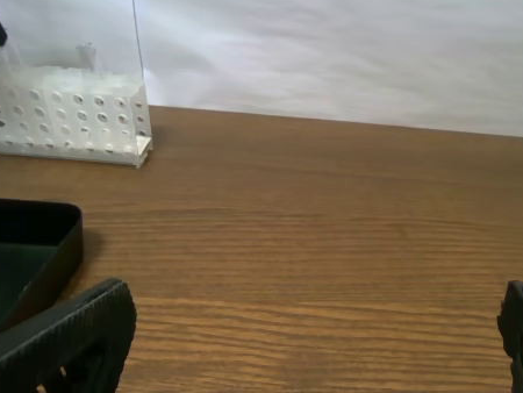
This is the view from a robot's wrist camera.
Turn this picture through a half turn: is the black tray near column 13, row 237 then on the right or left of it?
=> right
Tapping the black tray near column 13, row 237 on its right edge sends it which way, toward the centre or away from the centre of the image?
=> away from the centre
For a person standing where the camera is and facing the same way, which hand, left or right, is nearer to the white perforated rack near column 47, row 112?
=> left
